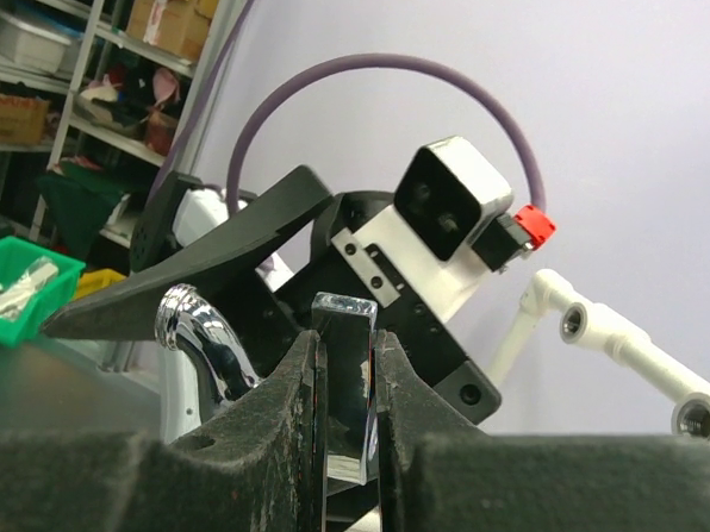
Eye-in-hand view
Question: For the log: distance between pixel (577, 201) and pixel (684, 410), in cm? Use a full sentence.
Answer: Measured in 3D, the distance from pixel (577, 201) to pixel (684, 410) is 36.7 cm.

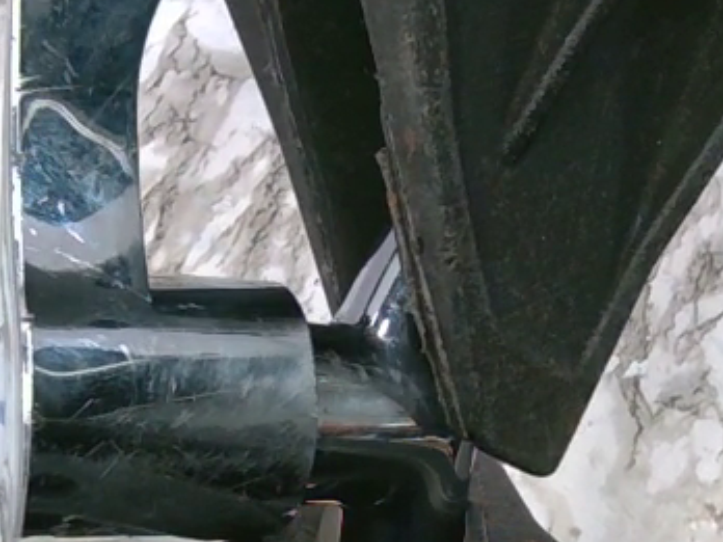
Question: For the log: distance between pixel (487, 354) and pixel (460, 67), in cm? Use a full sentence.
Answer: Measured in 3D, the distance from pixel (487, 354) to pixel (460, 67) is 3.0 cm.

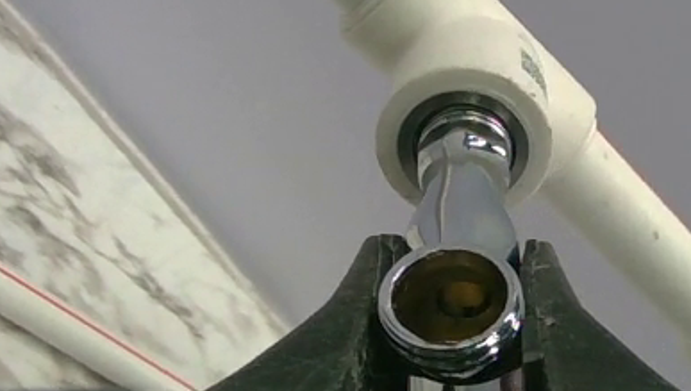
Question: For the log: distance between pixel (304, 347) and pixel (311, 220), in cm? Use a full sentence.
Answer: Measured in 3D, the distance from pixel (304, 347) to pixel (311, 220) is 57.9 cm.

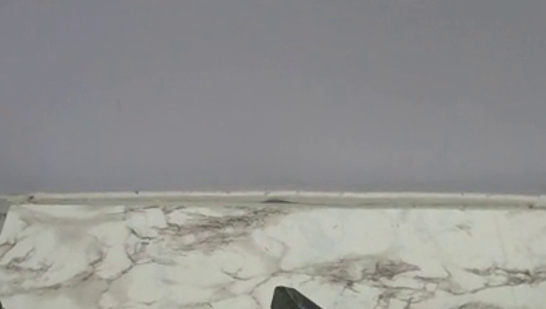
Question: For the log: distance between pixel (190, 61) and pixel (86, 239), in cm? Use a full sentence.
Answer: Measured in 3D, the distance from pixel (190, 61) to pixel (86, 239) is 22.8 cm.

